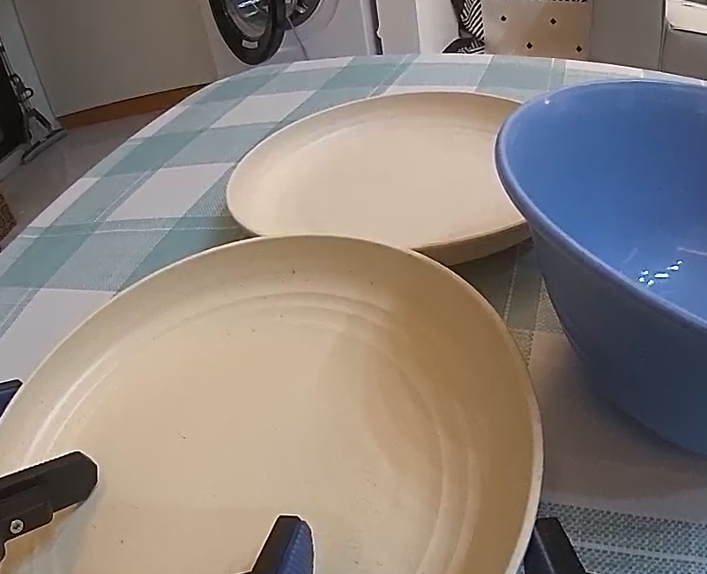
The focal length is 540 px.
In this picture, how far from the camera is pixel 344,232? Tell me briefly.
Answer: Pixel 344,232 sits about 282 mm away.
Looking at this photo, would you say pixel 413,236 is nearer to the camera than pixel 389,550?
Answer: no
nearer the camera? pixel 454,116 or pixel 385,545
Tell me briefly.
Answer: Closer: pixel 385,545
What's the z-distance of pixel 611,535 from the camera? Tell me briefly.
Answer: Its depth is about 136 mm.
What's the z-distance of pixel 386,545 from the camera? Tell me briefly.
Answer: I'd estimate 135 mm.
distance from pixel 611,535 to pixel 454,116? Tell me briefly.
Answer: 289 mm or so.
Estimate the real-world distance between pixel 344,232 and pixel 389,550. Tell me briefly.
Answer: About 179 mm apart.
